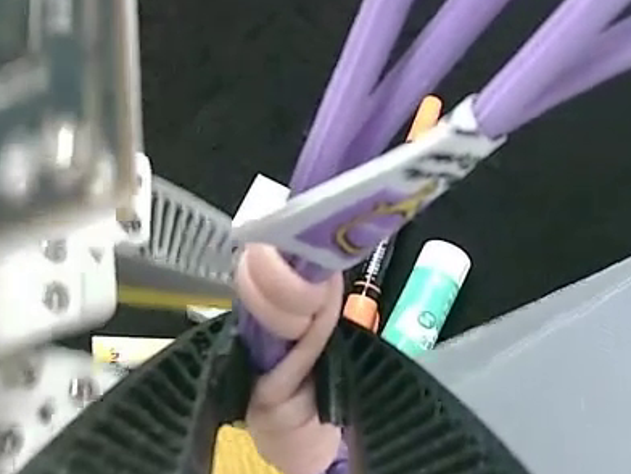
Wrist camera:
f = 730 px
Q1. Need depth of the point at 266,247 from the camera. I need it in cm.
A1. The camera sees the point at 266,247 at a depth of 10.7 cm.

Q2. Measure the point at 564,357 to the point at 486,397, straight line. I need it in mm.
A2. The straight-line distance between the point at 564,357 and the point at 486,397 is 37 mm.

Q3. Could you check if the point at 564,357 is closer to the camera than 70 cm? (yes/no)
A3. yes

